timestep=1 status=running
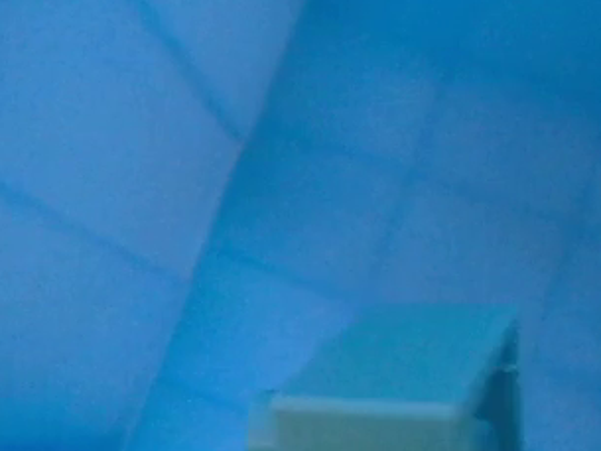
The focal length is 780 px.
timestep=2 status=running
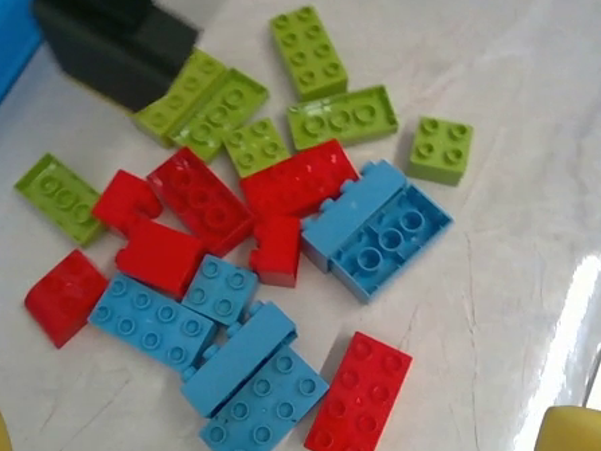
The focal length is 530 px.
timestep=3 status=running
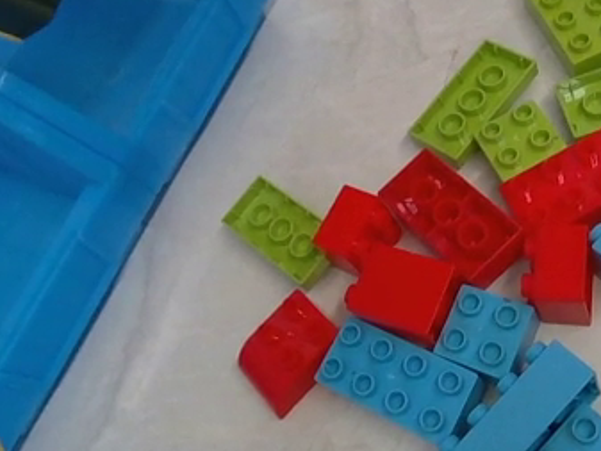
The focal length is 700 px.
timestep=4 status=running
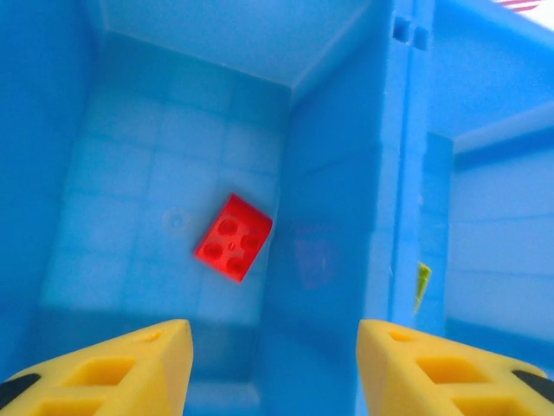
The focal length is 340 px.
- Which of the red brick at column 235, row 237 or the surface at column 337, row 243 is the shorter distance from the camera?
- the surface at column 337, row 243
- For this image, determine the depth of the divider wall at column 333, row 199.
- 16.2 cm
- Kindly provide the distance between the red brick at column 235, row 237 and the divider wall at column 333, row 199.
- 6.9 cm
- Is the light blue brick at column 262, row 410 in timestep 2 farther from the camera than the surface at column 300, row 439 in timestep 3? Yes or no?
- no
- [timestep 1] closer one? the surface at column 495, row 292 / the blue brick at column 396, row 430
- the blue brick at column 396, row 430
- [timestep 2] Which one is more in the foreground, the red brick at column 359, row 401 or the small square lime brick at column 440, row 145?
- the red brick
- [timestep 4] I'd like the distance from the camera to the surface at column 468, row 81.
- 21.0 cm
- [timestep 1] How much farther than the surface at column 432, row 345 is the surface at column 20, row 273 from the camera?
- 4.0 cm
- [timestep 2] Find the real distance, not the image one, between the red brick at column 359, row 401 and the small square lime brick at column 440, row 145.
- 15.2 cm
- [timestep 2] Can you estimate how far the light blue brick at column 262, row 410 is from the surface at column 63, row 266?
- 13.9 cm
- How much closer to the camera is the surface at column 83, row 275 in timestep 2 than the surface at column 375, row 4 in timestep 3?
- 11.5 cm
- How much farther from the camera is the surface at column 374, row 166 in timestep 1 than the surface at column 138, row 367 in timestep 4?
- 12.4 cm
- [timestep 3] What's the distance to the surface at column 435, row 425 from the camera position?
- 26.3 cm
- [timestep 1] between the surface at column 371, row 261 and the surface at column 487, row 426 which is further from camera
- the surface at column 371, row 261
